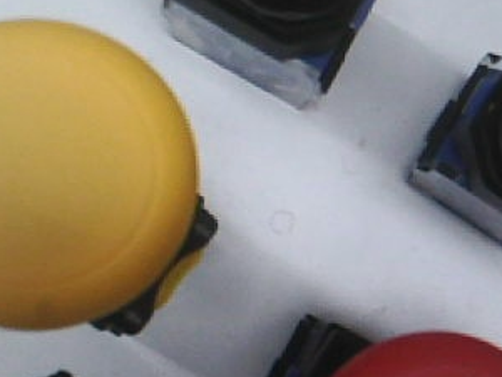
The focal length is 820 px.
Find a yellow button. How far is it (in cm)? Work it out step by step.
Location: (32, 171)
Opposite edges: (32, 20), (32, 327)
Span in pixels = 327 - 20 = 307 px
Actual span ≈ 3.8 cm
Depth = focal length · actual span / span in pixels = 820 · 3.8 / 307 = 10.1 cm
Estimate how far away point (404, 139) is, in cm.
18.7
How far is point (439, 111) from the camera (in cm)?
18.9
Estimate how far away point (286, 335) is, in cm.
17.8
